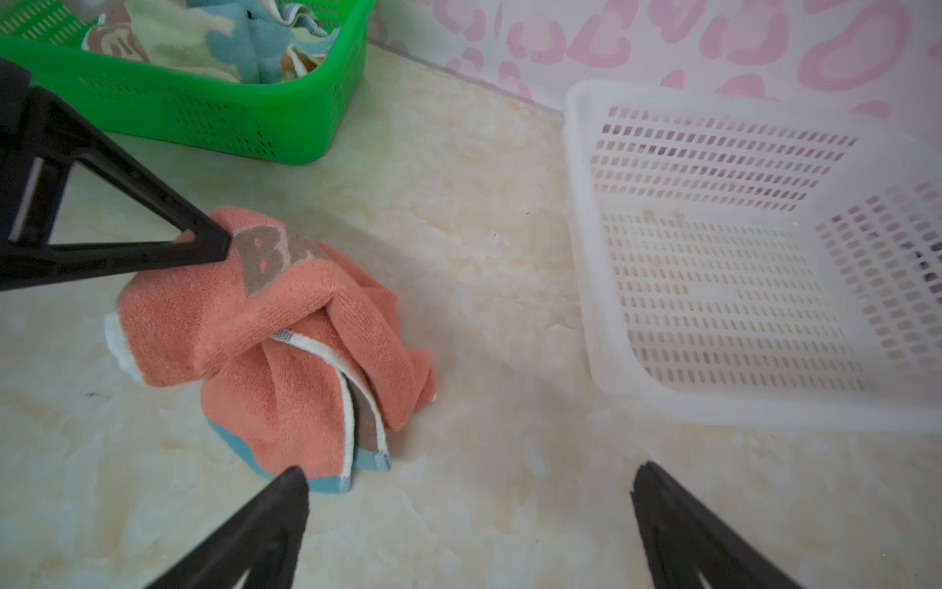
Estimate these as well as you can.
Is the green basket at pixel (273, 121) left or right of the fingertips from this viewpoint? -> left
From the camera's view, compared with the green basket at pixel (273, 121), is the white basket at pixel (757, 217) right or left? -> right
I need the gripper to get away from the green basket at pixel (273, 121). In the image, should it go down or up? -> down
